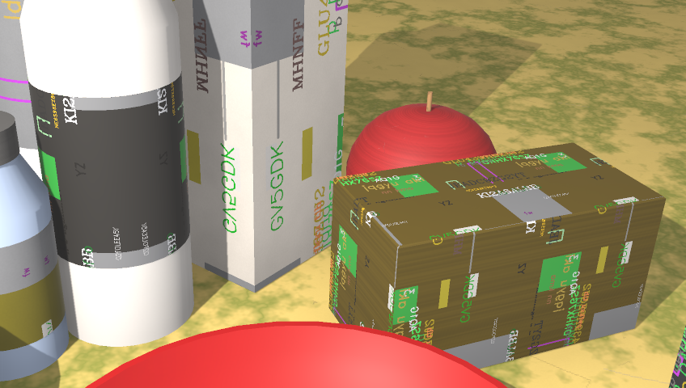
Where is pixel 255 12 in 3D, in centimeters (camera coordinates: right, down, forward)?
(-3.6, -7.5, 33.4)

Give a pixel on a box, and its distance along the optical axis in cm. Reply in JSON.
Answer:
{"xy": [493, 251], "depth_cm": 32.1}

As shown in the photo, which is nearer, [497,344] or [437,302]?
[437,302]

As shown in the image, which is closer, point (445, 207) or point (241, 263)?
point (445, 207)

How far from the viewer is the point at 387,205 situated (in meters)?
0.330

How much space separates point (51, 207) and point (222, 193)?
0.080 m

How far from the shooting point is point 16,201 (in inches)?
12.02

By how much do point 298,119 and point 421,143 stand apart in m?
0.062

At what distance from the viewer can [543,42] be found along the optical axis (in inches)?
32.34

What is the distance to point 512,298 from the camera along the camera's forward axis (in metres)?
0.336

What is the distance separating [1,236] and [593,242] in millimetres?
237

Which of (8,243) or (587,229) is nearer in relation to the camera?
(8,243)

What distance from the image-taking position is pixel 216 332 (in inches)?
11.94

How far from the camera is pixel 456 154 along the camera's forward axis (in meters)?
0.393

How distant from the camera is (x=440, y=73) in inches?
28.26

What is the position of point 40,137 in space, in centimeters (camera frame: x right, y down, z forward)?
(-12.0, -2.2, 32.0)

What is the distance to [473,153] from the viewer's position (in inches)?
15.68

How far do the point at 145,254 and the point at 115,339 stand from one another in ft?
0.144
